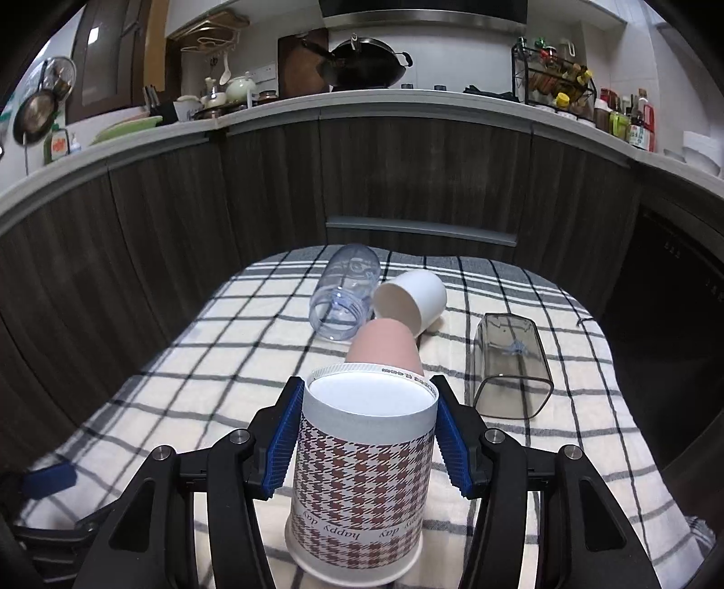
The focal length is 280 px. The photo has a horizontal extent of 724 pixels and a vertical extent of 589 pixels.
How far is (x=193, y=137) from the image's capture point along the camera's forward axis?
2.027 ft

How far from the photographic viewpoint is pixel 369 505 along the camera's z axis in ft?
0.260

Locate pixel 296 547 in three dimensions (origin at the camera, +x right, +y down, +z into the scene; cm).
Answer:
(-3.1, 10.3, 8.6)

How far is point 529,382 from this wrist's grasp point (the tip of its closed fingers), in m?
0.145

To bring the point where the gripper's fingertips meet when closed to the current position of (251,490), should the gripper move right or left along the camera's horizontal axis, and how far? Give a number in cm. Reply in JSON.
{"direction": "left", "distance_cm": 3.1}

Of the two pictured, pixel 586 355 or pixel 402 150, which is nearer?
pixel 586 355

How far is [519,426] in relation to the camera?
0.212 meters

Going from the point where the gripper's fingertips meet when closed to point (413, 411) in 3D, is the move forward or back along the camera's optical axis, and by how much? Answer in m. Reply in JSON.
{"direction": "back", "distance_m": 0.044}

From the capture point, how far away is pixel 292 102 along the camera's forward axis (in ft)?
2.001

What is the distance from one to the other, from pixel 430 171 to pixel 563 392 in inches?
25.81

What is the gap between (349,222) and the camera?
0.832 meters

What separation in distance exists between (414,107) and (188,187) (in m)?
0.701

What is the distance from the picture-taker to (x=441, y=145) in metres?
0.634

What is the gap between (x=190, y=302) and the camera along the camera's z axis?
0.783m

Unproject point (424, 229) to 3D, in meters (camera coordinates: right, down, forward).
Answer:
(0.170, -0.242, 0.787)

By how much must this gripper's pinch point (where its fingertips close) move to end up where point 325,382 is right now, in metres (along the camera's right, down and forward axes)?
(-0.016, -0.011, -0.031)

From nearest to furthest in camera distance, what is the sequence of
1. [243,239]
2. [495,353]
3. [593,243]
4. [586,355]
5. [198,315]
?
1. [495,353]
2. [586,355]
3. [198,315]
4. [593,243]
5. [243,239]

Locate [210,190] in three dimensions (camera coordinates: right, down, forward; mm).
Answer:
(-526, -410, 771)

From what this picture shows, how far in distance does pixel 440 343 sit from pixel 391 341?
0.108m

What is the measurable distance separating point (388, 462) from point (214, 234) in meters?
0.987

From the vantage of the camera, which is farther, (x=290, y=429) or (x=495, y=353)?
(x=495, y=353)

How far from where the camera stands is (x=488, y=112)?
1.764 feet

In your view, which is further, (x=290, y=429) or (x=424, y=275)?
(x=424, y=275)

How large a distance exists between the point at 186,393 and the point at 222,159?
87.1cm

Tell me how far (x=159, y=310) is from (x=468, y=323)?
0.800 m

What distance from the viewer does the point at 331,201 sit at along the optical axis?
2.643ft

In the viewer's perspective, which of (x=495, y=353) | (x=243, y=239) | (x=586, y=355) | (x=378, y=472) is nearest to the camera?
(x=378, y=472)
